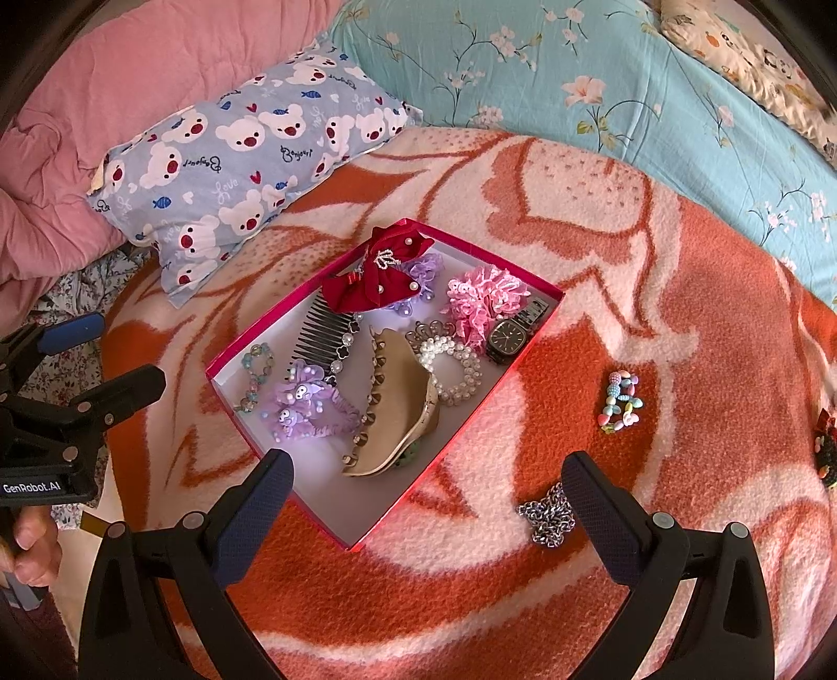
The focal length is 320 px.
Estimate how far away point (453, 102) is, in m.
0.442
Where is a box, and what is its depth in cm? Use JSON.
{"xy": [347, 506], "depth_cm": 20.8}
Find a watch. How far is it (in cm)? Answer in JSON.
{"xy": [510, 336], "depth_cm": 26.1}
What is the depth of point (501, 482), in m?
0.222
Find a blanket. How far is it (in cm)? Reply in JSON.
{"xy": [449, 591], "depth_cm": 17.6}
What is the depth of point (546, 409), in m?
0.250
